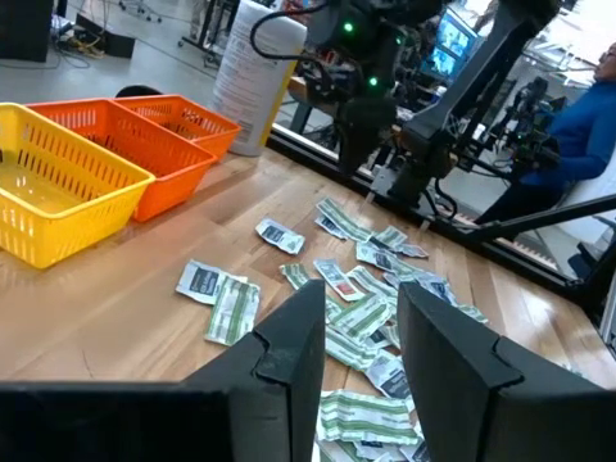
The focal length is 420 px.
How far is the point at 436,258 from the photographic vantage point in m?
0.634

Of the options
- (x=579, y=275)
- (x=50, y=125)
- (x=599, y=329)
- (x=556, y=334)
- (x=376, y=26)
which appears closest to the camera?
(x=50, y=125)

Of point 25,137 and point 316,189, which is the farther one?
point 316,189

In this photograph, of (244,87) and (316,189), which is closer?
(244,87)

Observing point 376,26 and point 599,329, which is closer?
point 376,26

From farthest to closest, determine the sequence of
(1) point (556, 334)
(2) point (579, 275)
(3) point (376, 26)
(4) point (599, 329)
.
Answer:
(2) point (579, 275) → (4) point (599, 329) → (1) point (556, 334) → (3) point (376, 26)

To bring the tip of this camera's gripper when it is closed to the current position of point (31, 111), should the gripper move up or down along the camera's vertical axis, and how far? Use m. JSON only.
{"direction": "up", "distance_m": 0.127}

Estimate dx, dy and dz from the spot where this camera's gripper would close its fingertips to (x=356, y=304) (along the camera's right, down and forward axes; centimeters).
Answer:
(3.5, 5.5, 31.3)

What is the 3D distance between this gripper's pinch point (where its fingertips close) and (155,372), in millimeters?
209

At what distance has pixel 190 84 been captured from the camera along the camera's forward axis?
14.701 feet

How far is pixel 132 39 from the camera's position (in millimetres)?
4548

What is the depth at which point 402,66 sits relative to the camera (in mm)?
566

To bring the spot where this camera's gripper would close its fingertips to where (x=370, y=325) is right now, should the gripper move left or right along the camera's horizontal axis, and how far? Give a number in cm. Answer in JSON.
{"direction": "right", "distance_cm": 4.5}

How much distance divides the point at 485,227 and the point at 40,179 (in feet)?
2.151

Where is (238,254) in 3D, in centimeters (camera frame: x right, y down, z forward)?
(-7.1, 2.4, 42.7)

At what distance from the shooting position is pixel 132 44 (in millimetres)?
4659

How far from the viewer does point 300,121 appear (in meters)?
1.883

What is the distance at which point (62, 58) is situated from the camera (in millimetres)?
3690

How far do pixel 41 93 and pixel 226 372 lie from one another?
346.9cm

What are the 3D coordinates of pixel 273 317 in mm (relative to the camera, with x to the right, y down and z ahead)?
(-7, 17, 83)

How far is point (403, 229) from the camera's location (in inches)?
27.13

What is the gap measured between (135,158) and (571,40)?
433.4 cm

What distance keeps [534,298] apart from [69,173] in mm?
662

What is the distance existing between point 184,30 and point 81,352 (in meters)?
5.764

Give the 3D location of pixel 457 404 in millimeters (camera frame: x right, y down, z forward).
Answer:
(25, 29, 69)

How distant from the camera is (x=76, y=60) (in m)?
3.781

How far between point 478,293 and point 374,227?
0.589 feet
